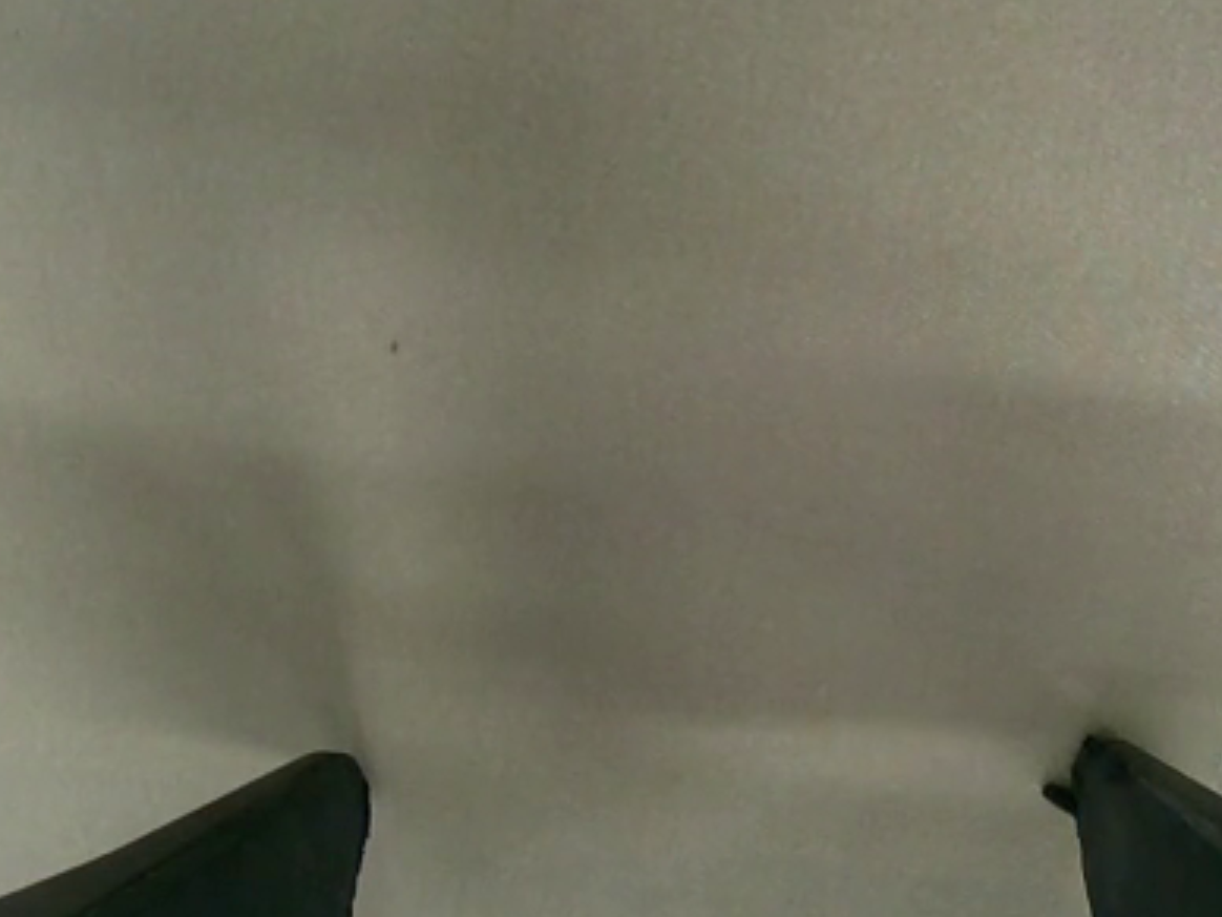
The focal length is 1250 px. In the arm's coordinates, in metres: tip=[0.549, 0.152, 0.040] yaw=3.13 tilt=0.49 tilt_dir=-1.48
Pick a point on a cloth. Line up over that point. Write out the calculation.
Cloth: pixel (694, 225)
Going straight down, the gripper lands at: (720, 761)
Gap right in the image ≈ -0.001 m
Gap up in the image ≈ 0.063 m
Image right, in the arm's axes = (cos(yaw), sin(yaw)) = (cos(3.13), sin(3.13)) = (-1.000, 0.012)
Image up, in the arm's axes = (-sin(yaw), cos(yaw)) = (-0.012, -1.000)
Move = gap right × image right + gap up × image up = -0.001 × (-1.000, 0.012) + 0.063 × (-0.012, -1.000) = (0.000, -0.063) m
Goal = tip + move = (0.549, 0.152) + (0.000, -0.063) = (0.549, 0.089) m
Distance to move = √(0.000² + (-0.063)²) = 0.063 m
Already lined up (within 0.02 m)? 0.063 ≥ 0.02, so no
